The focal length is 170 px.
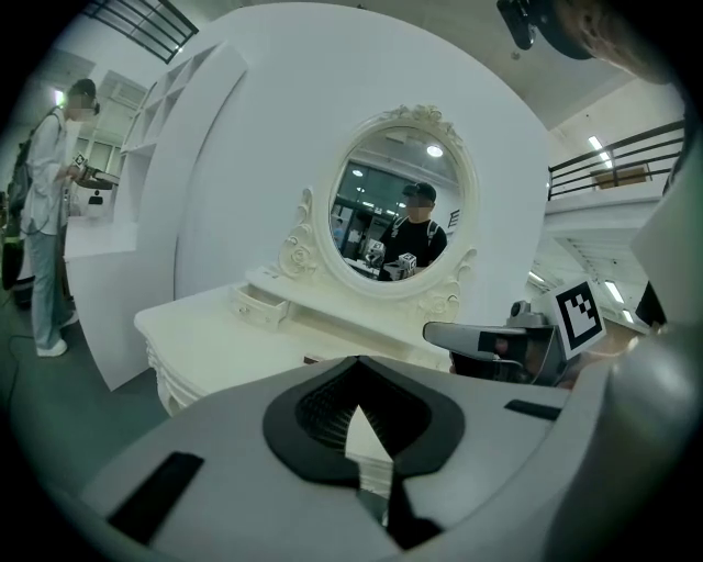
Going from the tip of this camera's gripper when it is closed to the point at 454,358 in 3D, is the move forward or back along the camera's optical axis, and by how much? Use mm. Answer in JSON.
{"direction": "forward", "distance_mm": 47}

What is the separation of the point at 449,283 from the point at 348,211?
42.6cm

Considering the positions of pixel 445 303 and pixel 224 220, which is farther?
pixel 224 220

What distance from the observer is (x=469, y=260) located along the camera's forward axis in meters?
0.49

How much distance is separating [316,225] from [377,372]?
1.685 feet

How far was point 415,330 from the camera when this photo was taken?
52.0cm

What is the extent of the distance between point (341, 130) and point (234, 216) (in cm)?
55.3

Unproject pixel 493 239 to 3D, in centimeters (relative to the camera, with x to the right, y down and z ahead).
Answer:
(50.9, -14.3, 48.9)

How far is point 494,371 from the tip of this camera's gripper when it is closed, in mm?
147

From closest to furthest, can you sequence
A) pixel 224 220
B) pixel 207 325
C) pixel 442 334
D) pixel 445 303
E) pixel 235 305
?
pixel 442 334, pixel 207 325, pixel 235 305, pixel 445 303, pixel 224 220

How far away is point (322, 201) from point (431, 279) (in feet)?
1.45

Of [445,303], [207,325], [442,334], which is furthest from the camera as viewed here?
[445,303]

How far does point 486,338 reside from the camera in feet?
0.41

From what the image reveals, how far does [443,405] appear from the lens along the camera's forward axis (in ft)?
0.16

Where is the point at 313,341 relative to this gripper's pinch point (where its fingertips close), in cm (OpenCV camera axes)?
(-12.0, 12.3, 33.2)

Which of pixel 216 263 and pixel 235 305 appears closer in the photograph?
pixel 235 305

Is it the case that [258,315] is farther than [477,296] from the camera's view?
No

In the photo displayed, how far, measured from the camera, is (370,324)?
18.43 inches

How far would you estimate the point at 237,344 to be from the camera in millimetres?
316

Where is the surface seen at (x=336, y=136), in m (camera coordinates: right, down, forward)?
(-0.061, -0.523, 0.495)

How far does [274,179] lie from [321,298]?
19.56 inches

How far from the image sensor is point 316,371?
8.4 centimetres

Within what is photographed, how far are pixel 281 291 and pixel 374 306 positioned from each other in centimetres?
30.1

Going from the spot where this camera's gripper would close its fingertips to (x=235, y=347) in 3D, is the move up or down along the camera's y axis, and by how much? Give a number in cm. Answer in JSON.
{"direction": "down", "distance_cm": 9.7}

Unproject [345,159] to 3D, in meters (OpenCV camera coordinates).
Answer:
(-0.027, -0.414, 0.500)

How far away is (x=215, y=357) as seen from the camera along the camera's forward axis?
0.26 metres

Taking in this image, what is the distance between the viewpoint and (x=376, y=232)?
55.7 centimetres
